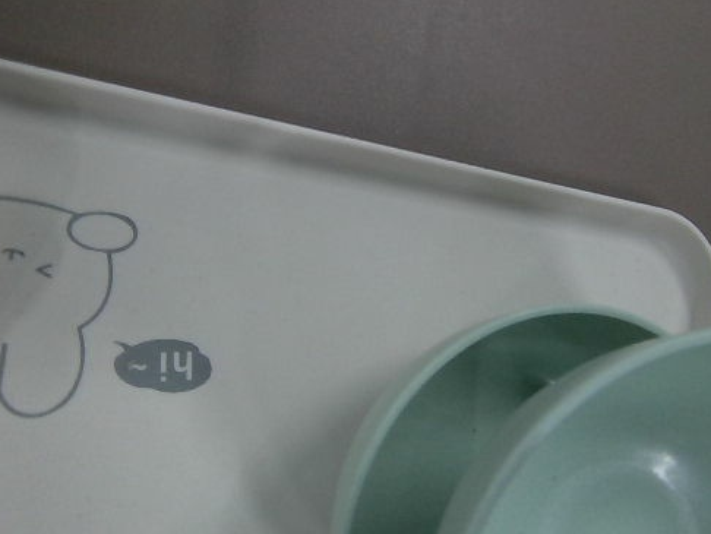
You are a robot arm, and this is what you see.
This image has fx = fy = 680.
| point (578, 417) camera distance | 7.3 inches |
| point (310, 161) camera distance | 8.8 inches |
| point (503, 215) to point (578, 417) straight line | 3.4 inches |
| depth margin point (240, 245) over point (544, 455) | 1.2 inches |
